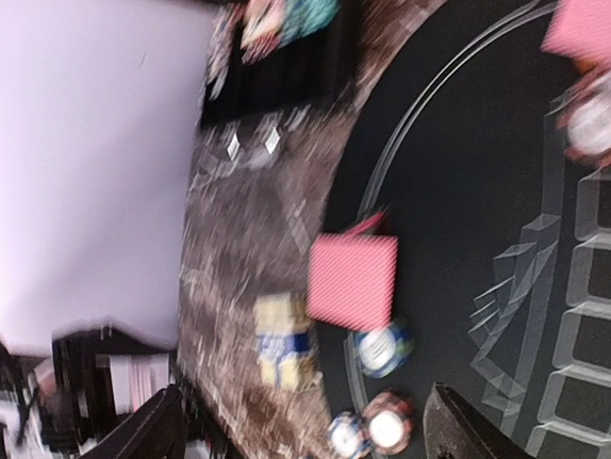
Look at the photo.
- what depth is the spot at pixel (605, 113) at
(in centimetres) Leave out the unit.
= 13.1
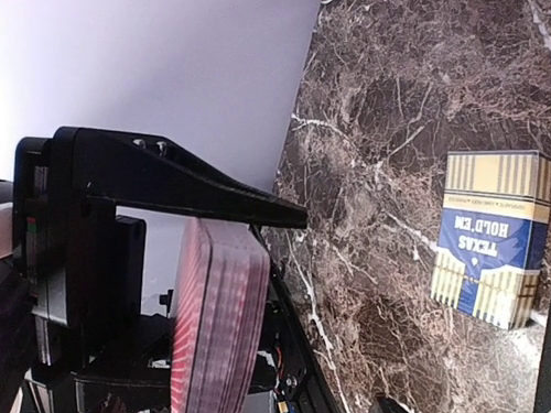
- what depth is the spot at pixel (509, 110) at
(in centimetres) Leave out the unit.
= 19.1
